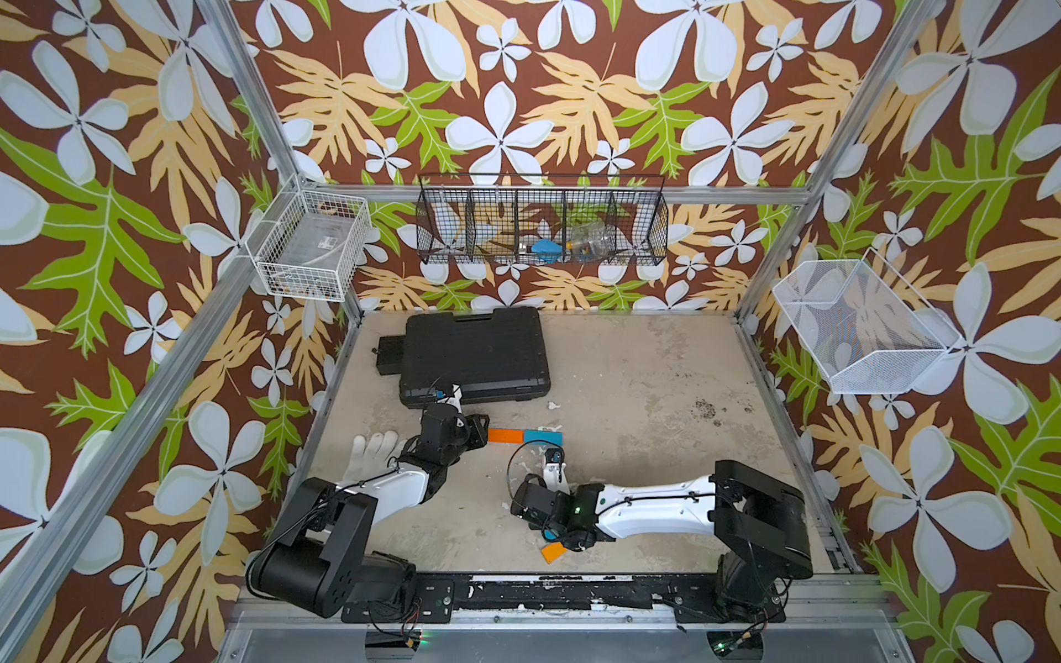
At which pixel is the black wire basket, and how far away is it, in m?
(478, 217), 0.985 m
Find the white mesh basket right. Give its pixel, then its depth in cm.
(866, 332), 81.2 cm
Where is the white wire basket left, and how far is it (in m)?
(309, 247), 0.864 m
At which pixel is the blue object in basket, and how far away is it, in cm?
(549, 251), 96.1 cm
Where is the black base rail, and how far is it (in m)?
(429, 599), 0.752 m
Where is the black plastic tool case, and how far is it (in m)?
(502, 354), 1.032 m
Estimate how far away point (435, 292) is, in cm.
122.5
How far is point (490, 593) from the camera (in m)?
0.77
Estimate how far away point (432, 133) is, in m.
0.87
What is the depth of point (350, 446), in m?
0.94
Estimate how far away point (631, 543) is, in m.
0.83
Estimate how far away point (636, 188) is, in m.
0.95
